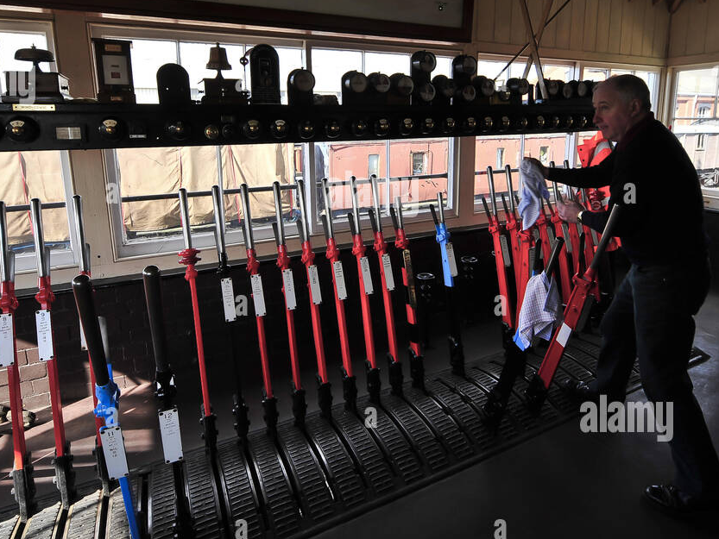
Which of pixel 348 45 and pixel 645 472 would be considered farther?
pixel 348 45

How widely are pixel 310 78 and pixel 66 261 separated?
2237mm

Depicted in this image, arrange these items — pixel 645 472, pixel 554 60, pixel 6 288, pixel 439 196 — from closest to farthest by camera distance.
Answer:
pixel 6 288 < pixel 645 472 < pixel 439 196 < pixel 554 60

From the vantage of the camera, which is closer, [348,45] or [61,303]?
[61,303]

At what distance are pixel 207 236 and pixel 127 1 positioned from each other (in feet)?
7.03

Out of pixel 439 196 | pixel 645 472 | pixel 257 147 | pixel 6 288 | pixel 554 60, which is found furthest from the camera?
pixel 554 60

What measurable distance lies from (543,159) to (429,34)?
3.63m

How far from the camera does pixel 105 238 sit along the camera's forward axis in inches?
137

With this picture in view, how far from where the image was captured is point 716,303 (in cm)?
520

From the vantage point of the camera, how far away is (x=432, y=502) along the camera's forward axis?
8.23 ft

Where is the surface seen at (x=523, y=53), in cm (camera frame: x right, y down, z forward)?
(172, -227, 489)

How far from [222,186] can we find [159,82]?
1709mm

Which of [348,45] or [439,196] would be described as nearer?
[439,196]

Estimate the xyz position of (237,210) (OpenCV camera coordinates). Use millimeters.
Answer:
(-1070, -531, 4291)

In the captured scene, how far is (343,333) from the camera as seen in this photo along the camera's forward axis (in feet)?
9.90

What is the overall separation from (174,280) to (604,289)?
3.94 meters

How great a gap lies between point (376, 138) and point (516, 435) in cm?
199

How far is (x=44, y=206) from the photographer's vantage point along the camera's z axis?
350 cm

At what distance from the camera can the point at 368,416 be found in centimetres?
297

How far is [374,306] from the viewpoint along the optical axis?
14.7ft

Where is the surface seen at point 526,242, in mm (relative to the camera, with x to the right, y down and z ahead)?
(1265, -213, 3648)

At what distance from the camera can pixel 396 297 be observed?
4.58 meters

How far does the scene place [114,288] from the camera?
3549 millimetres
